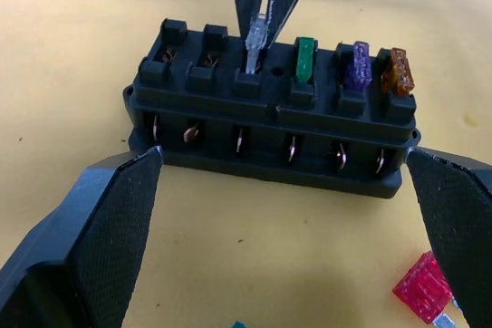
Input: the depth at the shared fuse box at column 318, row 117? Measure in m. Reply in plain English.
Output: That's 0.113 meters.
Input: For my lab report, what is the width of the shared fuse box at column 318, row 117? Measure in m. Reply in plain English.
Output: Just about 0.050 meters.
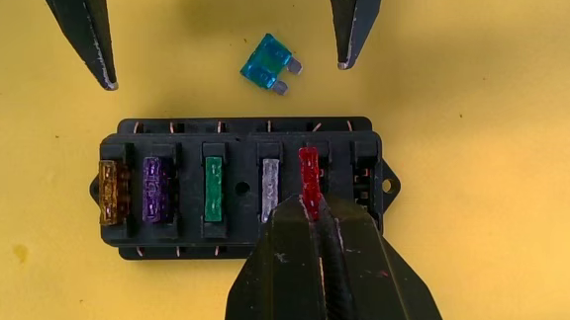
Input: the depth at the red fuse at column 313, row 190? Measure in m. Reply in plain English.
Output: That's 0.097 meters.
